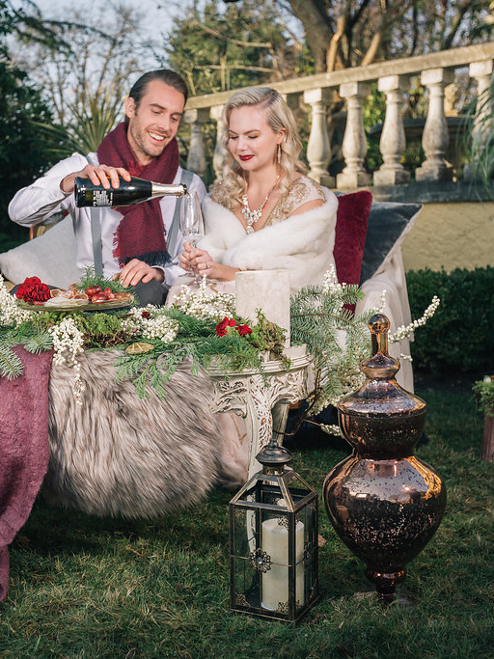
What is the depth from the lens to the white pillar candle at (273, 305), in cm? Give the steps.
Opposite edges: (286, 270), (286, 347)
Real size across the line of sight ≈ 22.0 cm
Apparent size = 347 - 270 = 77 px
Focal length ≈ 810 px
Distance from the camera = focal length * real size / apparent size = 810 * 22.0 / 77 = 231.4 cm
